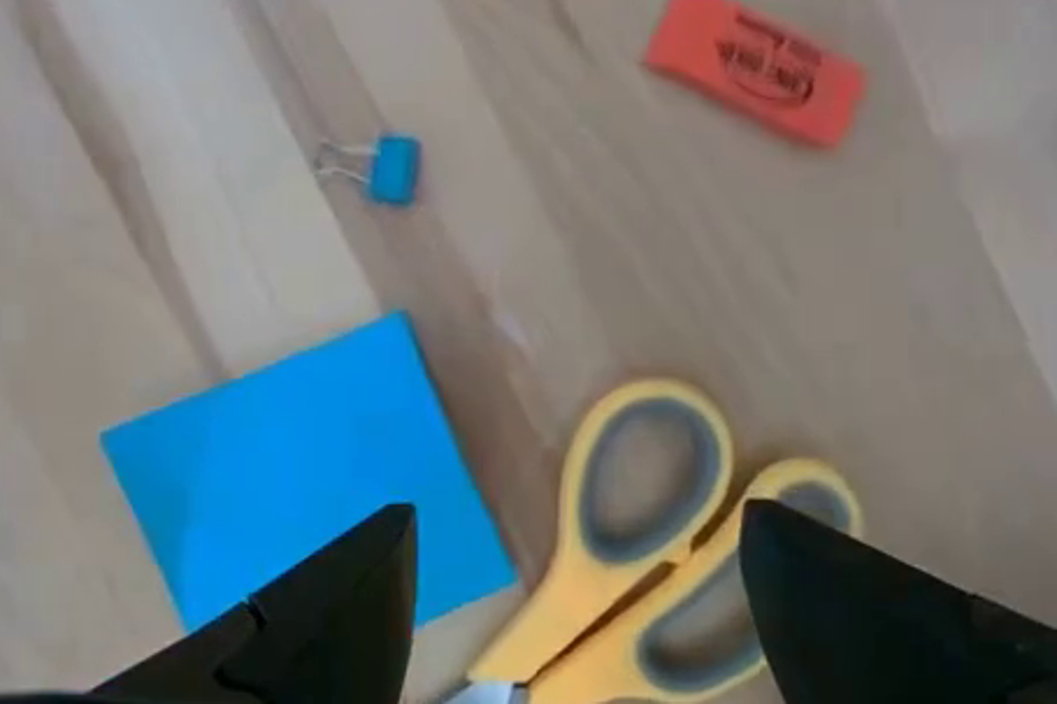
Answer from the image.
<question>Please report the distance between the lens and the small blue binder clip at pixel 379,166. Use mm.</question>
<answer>The depth is 170 mm.</answer>
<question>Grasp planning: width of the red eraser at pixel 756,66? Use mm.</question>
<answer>I'd estimate 20 mm.</answer>
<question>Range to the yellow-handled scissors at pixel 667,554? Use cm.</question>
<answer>It's 17.1 cm away.</answer>
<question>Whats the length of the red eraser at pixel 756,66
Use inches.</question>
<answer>Roughly 1.9 in at its longest.</answer>
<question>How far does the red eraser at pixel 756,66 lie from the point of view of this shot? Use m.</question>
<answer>Depth: 0.164 m.</answer>
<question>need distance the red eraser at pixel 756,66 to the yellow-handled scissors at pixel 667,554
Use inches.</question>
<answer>roughly 4.3 in</answer>
